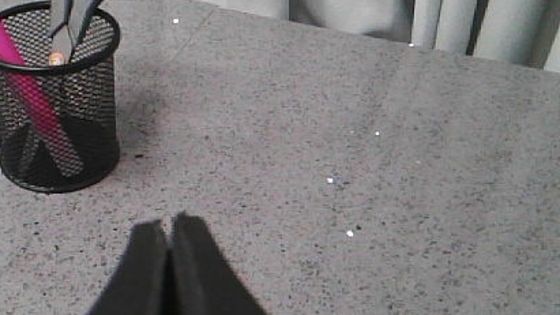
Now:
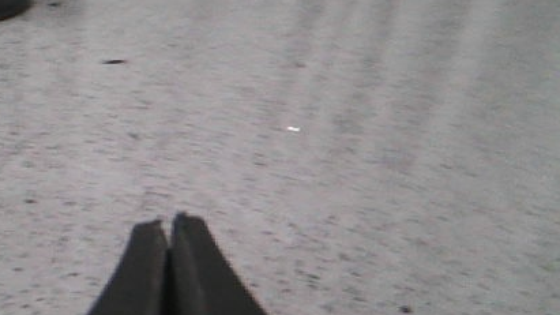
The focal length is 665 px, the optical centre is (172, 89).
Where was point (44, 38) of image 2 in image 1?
[133, 203]
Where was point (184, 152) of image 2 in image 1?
out of view
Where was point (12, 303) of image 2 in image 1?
out of view
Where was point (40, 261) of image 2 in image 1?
out of view
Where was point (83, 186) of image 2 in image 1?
out of view
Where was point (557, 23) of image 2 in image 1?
out of view
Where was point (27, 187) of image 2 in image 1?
out of view
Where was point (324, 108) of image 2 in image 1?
[378, 285]
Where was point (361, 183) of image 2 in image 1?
out of view
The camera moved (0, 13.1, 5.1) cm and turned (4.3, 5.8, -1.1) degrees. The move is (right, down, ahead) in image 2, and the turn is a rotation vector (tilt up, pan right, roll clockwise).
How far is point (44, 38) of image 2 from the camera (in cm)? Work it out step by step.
In image 1: (133, 203)
Lens distortion: small
Corrected for the turn = (133, 203) rotated by (-4.3, -5.8, 1.1) degrees = (61, 255)
Shift in y = 255 − 38 = 217 px
Pixels from centre = 255 − 89 = 166 px
Depth = (focal length × move down − pixels from centre × move ahead) ÷ shift = (665 × 13.1 − 166 × 5.1) ÷ 217 = (8711.5 − 846.6) ÷ 217 = 7864.9 ÷ 217 = 36.2 cm
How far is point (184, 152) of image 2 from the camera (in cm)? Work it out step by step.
In image 1: out of view, so can't triangulate
Depth by eye ≈ 28.0 cm
